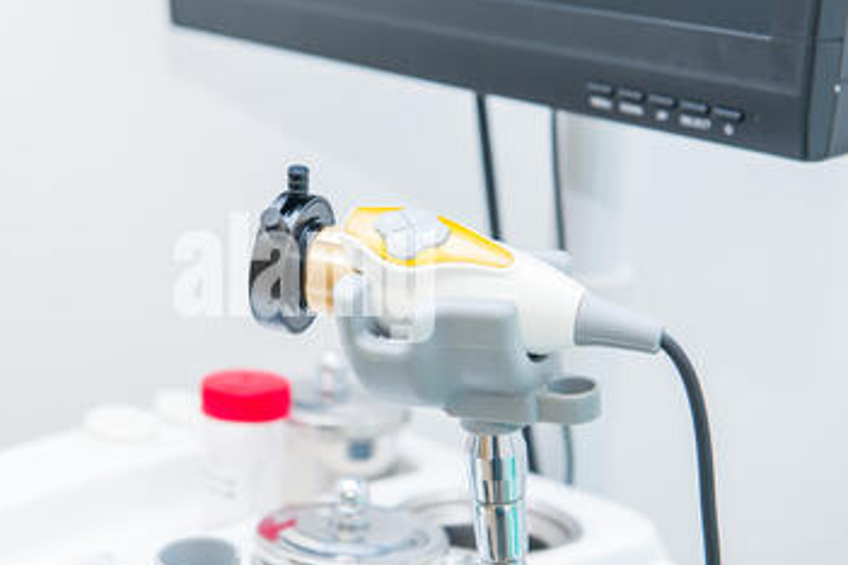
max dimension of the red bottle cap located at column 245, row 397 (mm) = 50
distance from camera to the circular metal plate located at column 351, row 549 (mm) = 1157
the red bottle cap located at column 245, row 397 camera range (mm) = 1260
